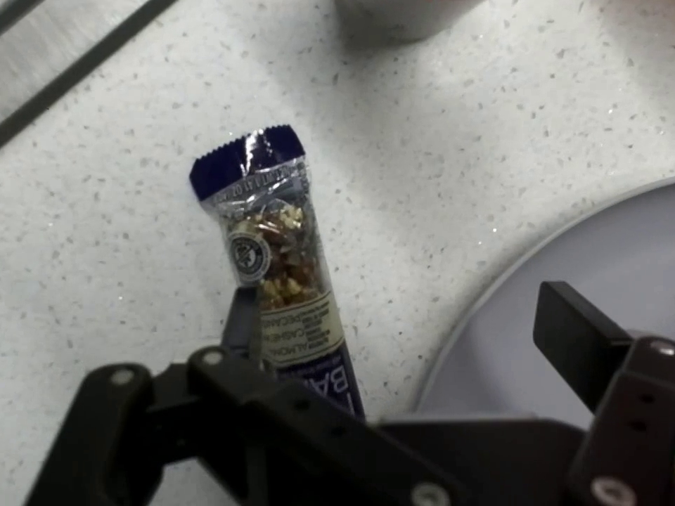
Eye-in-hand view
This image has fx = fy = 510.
lens-to-point column 629, row 204 distance: 0.21m.
lens-to-nut bar at column 301, row 319 distance: 0.20m.
lens-to-point column 629, row 24 distance: 0.21m.
lens-to-point column 112, row 479 distance: 0.08m.
lens-to-point column 523, row 223 distance: 0.22m.
lens-to-point column 298, row 126 distance: 0.20m.
point column 197, row 75 distance to camera: 0.19m.
point column 454, row 160 depth (from camera): 0.21m.
